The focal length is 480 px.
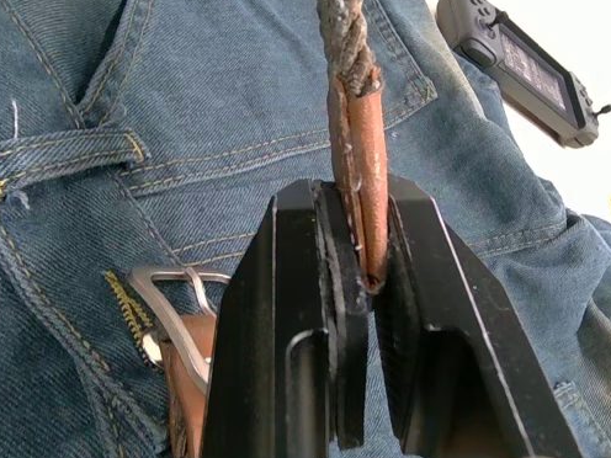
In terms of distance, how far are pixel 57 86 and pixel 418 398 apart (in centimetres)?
15.6

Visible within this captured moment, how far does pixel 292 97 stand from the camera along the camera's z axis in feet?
0.778

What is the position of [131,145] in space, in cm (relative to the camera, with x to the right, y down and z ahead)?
(-6.2, -3.0, 16.9)

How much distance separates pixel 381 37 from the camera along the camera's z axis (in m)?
0.267

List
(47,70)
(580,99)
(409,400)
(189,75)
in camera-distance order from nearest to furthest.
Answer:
(409,400)
(47,70)
(189,75)
(580,99)

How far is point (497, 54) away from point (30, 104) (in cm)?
38.5

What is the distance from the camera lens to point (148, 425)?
0.125 metres

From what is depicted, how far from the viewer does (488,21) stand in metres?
0.423

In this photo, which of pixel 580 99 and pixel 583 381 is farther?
pixel 580 99

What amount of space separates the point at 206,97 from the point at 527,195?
166 mm

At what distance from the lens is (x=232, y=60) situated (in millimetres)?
229

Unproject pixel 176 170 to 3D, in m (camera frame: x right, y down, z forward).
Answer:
(-0.048, -0.022, 0.181)

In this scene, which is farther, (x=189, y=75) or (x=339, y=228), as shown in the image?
(x=189, y=75)

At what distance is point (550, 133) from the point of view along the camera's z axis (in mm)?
488

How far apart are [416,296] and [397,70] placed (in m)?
0.225

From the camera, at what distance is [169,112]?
0.193m

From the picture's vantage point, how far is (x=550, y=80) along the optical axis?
1.562 ft
